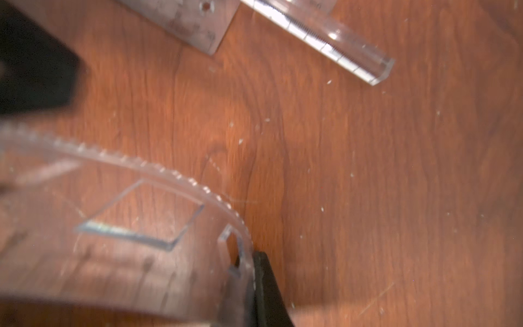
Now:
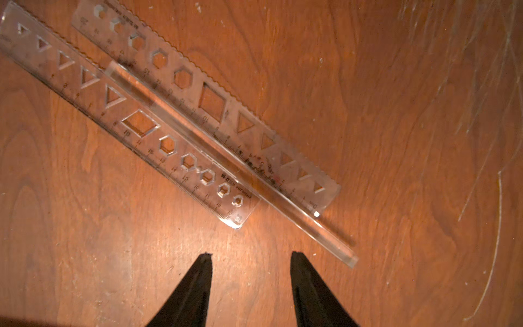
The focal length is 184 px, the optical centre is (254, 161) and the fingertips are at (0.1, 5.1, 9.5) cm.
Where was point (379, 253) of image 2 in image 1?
[419, 68]
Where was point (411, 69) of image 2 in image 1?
out of view
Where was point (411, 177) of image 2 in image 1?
out of view
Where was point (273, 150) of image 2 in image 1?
out of view
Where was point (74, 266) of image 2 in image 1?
out of view
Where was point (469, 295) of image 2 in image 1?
out of view
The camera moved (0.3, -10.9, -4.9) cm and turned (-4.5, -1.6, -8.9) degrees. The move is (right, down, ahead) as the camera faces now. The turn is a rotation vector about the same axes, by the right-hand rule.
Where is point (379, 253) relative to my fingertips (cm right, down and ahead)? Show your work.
In image 1: (419, 68)
Lens distortion: small
Corrected for the turn = (419, 68) rotated by (4.5, 1.6, 8.9) degrees = (450, 76)
Parallax in y = 76 - 253 = -177 px
Pixels from centre = 76 - 161 = -85 px
Depth = (focal length * move down - pixels from centre * move ahead) / parallax = (184 * (-10.9) - (-85) * (-4.9)) / (-177) = (-2005.6 - 416.5) / (-177) = -2422.1 / (-177) = 13.7 cm
Right of the camera: about 9.4 cm
Down from the camera: about 6.4 cm
Offset = (right, down, depth) - fingertips = (9.4, 6.4, 13.7) - (0.1, 5.1, 9.5) = (9.3, 1.3, 4.2) cm
Between the fingers? no
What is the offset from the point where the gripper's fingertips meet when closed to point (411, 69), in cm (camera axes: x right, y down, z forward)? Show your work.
In image 1: out of view, so can't triangulate
Estimated depth: about 13.0 cm
Right of the camera: about 11.1 cm
Down from the camera: about -6.1 cm
Offset = (right, down, depth) - fingertips = (11.1, -6.1, 13.0) - (0.1, 5.1, 9.5) = (11.0, -11.2, 3.5) cm
Between the fingers? no
